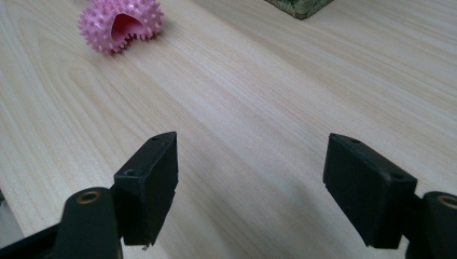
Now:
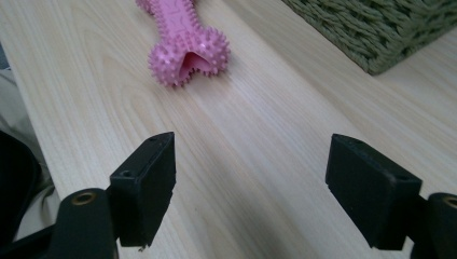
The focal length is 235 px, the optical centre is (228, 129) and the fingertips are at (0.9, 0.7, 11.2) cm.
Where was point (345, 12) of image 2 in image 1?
out of view
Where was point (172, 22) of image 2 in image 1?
out of view
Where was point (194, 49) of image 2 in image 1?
[123, 9]
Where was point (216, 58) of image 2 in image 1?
[146, 17]
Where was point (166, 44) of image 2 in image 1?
[94, 8]
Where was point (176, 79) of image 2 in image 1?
[110, 42]
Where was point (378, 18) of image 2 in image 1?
out of view
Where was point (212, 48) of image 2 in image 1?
[141, 6]
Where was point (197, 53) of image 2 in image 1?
[127, 13]
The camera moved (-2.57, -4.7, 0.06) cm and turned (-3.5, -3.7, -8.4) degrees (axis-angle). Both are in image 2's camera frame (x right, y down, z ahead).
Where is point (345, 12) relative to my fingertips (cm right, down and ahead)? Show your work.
Match in image 1: out of view, so can't triangulate
Depth by eye: about 16.4 cm
Right of the camera = (x - centre x) * depth / focal length = (345 - 228) * 16.4 / 235 = 8.2 cm
Down from the camera = (y - centre y) * depth / focal length = (12 - 129) * 16.4 / 235 = -8.2 cm
From the fingertips = (right, down, depth) - fingertips = (8.2, -8.2, 16.4) - (0.9, 0.7, 11.2) = (7.3, -8.9, 5.2) cm
Between the fingers? no
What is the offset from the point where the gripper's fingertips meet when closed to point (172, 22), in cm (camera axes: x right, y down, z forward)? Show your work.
Match in image 1: out of view, so can't triangulate
Depth by eye: about 17.0 cm
Right of the camera = (x - centre x) * depth / focal length = (172 - 228) * 17.0 / 235 = -4.1 cm
Down from the camera = (y - centre y) * depth / focal length = (22 - 129) * 17.0 / 235 = -7.7 cm
From the fingertips = (right, down, depth) - fingertips = (-4.1, -7.7, 17.0) - (0.9, 0.7, 11.2) = (-5.0, -8.4, 5.8) cm
Between the fingers? no
